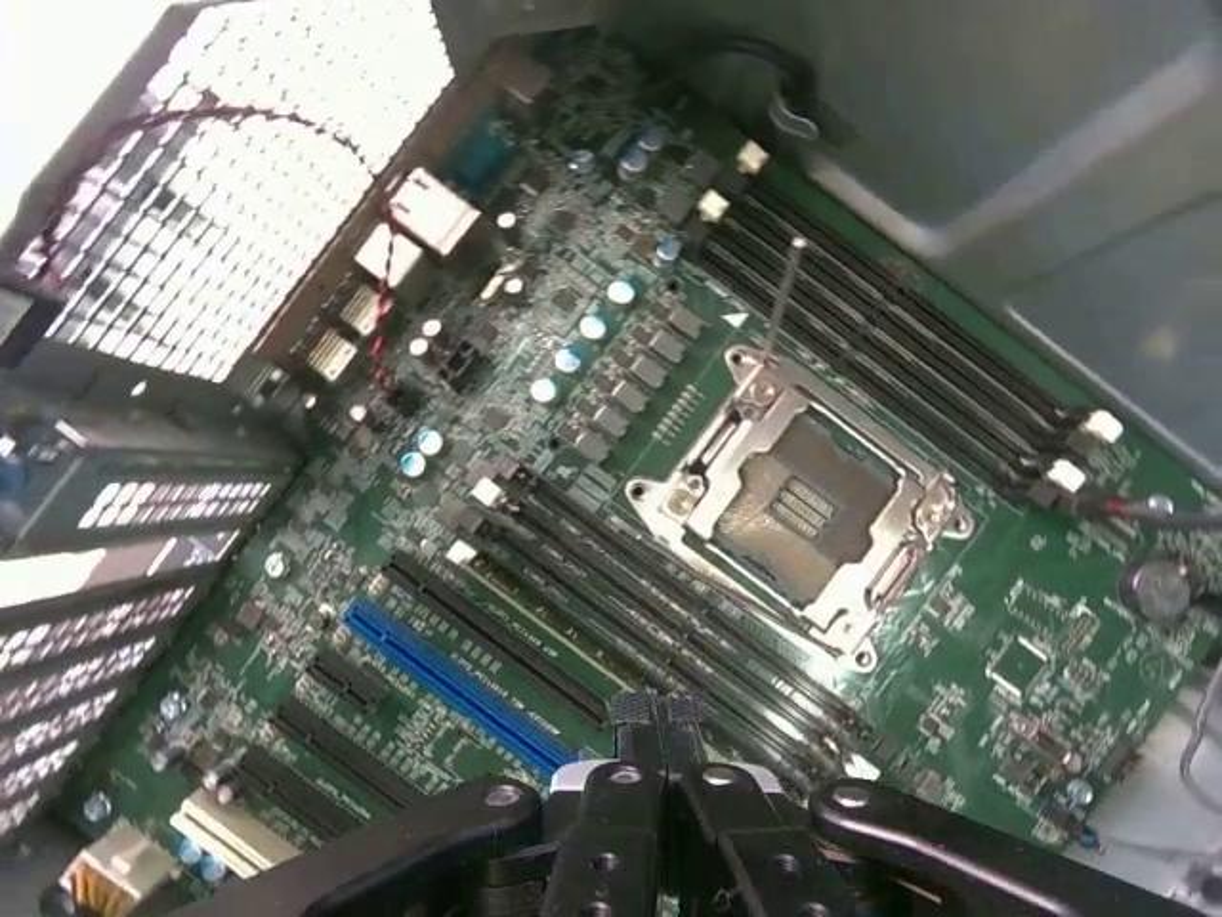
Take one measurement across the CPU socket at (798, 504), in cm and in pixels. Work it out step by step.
Actual size ≈ 8.6 cm
Endpoints: (701, 435), (908, 582)
Size in pixels = √((908 − 701)² + (582 − 435)²) = 254 px
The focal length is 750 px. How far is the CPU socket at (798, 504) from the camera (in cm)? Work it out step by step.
Depth = focal length × actual size ÷ size in pixels = 750 × 8.6 ÷ 254 = 25.4 cm
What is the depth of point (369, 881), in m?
0.08
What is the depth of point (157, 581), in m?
0.21
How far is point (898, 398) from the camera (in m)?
0.25
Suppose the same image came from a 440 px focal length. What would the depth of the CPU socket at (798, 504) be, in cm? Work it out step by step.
Depth = focal length × actual size ÷ size in pixels = 440 × 8.6 ÷ 254 = 14.9 cm
